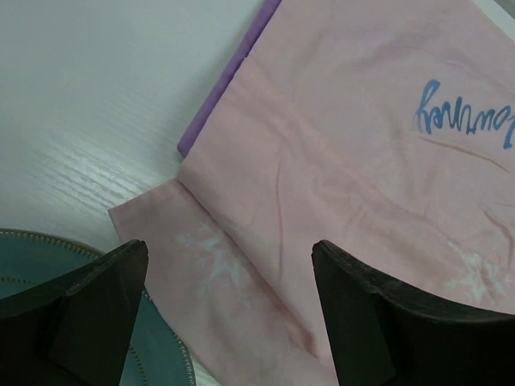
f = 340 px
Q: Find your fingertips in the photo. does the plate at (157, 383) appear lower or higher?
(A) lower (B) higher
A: (A)
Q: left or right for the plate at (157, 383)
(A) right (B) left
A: (B)
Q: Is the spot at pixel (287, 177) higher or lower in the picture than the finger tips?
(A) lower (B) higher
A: (B)
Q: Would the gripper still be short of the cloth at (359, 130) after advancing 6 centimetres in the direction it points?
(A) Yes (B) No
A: (A)
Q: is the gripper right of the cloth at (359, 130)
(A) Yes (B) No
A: (B)
